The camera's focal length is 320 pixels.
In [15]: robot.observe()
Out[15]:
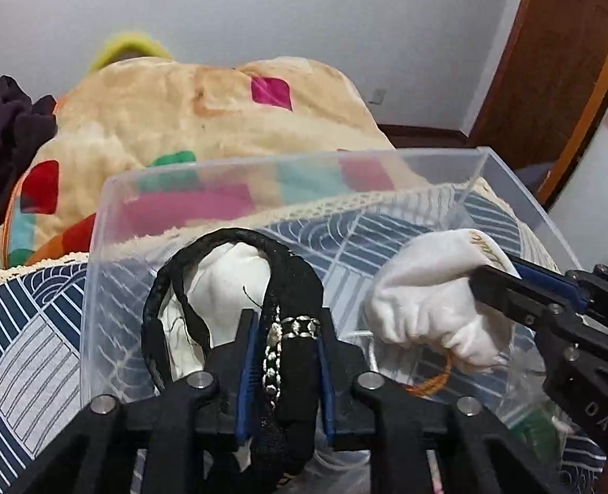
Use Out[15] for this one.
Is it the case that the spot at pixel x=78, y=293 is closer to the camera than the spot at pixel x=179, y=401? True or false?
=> false
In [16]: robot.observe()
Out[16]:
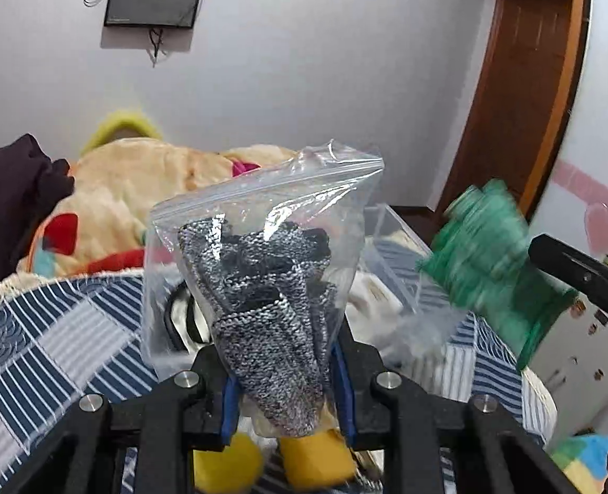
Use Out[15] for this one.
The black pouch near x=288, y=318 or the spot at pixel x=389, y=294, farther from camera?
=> The spot at pixel x=389, y=294 is deeper.
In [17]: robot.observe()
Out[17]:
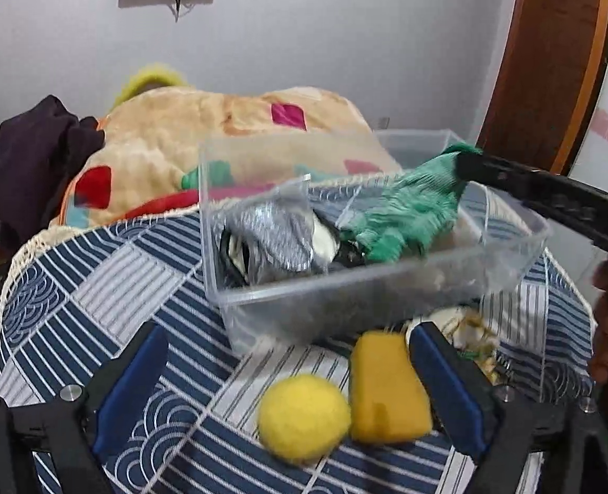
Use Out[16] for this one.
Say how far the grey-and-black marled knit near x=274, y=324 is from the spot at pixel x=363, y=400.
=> About 3.1 cm, straight-line.
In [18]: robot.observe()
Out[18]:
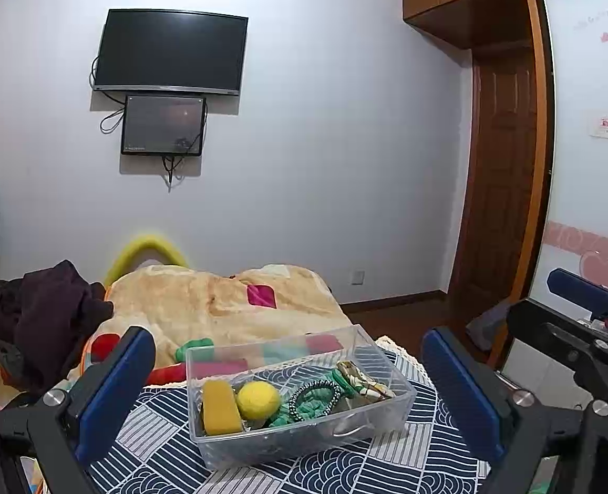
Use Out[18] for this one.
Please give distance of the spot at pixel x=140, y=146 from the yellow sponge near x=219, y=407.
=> Roughly 133.8 cm in a straight line.
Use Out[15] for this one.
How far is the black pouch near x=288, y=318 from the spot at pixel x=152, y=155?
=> I'd say 44.3 cm.
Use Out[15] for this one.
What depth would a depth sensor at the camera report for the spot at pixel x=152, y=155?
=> About 44.9 cm from the camera.
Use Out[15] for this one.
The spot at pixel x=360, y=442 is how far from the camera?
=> About 6.7 cm from the camera.
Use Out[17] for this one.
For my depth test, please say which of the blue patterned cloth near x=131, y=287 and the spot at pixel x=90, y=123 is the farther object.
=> The spot at pixel x=90, y=123, by depth.
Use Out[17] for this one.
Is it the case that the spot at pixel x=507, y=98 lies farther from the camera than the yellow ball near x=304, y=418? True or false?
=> true
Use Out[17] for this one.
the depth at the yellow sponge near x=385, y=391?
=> Looks like 15.5 cm.
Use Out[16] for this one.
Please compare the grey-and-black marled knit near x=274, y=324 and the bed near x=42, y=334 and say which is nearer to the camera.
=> The grey-and-black marled knit, I think.
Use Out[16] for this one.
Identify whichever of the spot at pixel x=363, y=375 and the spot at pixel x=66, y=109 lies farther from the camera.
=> That's the spot at pixel x=66, y=109.
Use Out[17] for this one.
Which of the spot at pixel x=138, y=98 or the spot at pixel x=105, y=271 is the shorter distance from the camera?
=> That would be the spot at pixel x=105, y=271.
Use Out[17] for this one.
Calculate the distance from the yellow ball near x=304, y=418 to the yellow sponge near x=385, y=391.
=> My estimate is 4.7 cm.
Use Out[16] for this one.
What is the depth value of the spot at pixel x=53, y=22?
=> 78.0 cm or so.
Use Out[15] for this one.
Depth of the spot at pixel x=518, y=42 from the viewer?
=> It's 139.0 cm away.
